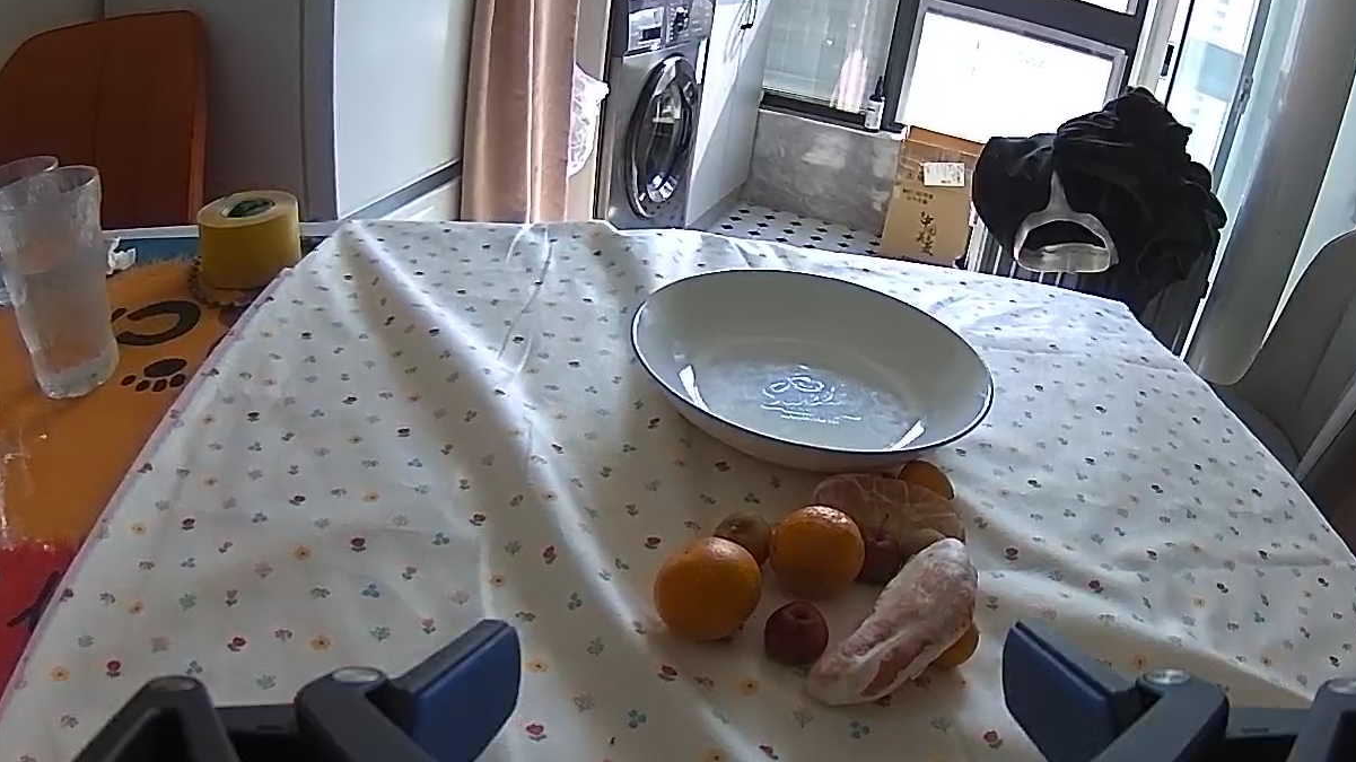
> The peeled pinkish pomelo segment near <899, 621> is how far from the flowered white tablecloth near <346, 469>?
268 mm
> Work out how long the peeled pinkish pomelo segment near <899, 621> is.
79 mm
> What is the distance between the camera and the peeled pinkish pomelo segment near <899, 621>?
310 mm
